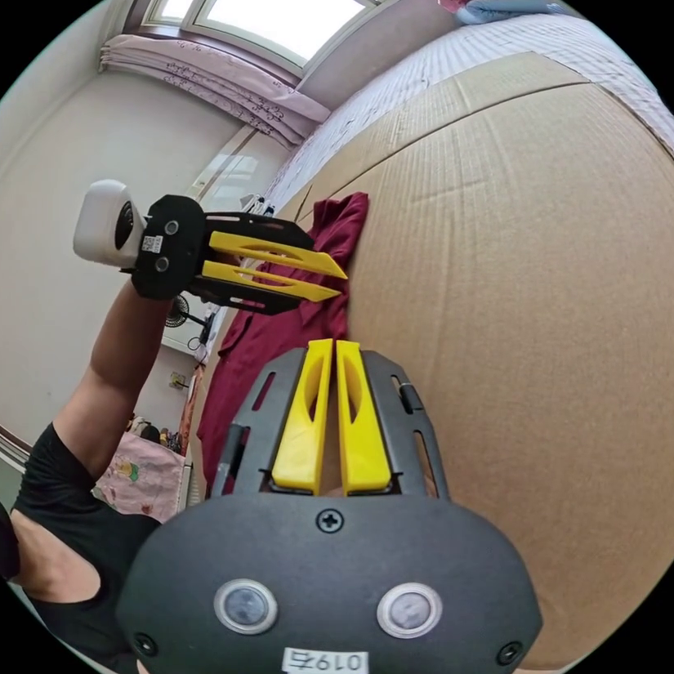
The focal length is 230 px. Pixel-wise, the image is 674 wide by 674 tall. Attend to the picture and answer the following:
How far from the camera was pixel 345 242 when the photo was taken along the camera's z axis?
0.88m

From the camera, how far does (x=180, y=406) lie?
4687 millimetres

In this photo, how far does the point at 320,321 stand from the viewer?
81.9cm

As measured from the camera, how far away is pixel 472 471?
317 millimetres

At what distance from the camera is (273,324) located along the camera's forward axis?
116.8 cm

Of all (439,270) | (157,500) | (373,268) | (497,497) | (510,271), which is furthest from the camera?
(157,500)

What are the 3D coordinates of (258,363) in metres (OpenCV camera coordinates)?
(-0.415, 0.139, 1.148)

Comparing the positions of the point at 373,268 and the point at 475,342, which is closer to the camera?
the point at 475,342

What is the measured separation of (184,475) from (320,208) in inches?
189.35

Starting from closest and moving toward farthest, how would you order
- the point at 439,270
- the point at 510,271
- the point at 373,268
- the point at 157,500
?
the point at 510,271, the point at 439,270, the point at 373,268, the point at 157,500

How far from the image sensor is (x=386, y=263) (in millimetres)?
697

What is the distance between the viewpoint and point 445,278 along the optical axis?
50.6 centimetres

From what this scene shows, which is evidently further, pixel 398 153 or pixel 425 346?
pixel 398 153

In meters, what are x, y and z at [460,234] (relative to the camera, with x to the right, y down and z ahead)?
(0.317, -0.267, 0.505)

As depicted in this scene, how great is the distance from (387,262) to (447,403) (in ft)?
1.53

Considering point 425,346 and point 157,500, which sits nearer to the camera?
point 425,346

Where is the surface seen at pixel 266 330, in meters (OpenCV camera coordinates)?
(-0.388, -0.039, 1.214)

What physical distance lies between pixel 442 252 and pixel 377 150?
1019 mm

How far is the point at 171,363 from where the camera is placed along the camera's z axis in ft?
15.19

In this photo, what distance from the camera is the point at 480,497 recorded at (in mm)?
284

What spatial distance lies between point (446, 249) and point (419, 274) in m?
0.10

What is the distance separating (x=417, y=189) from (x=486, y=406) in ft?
2.44

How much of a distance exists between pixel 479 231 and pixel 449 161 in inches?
15.63
